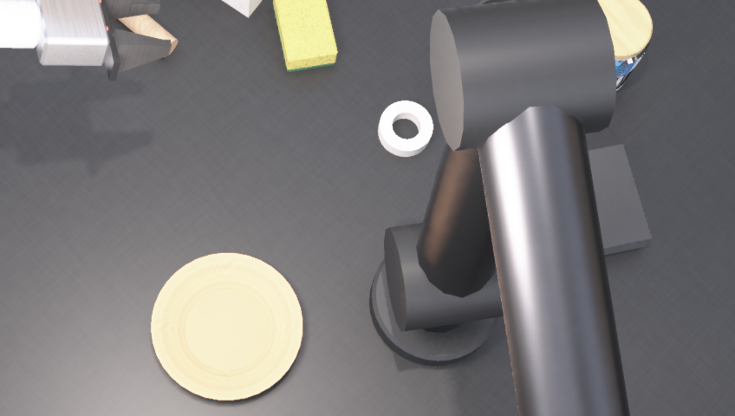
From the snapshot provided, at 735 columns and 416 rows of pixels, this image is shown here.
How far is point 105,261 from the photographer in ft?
5.024

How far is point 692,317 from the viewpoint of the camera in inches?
62.07

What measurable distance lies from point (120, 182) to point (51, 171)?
0.075 m

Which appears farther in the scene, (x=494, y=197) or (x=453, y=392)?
(x=453, y=392)

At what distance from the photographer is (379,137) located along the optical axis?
1604mm

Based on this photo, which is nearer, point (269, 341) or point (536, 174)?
point (536, 174)

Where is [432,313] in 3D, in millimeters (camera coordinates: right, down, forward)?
(63, 101, 1389)

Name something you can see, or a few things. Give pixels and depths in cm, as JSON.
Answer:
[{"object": "plate", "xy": [226, 326], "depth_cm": 151.8}]

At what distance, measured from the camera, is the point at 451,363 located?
1527mm

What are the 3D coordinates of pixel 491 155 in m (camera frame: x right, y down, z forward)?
(0.090, -0.038, 1.048)

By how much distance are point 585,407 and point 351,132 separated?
649mm

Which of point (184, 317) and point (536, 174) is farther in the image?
point (184, 317)

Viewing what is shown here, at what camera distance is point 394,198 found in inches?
62.40

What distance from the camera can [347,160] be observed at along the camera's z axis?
1.593m

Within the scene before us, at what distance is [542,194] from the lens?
3.376ft

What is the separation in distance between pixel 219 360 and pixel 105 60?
36.9 cm

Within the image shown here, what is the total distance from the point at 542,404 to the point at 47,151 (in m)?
0.738

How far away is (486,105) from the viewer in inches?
40.37
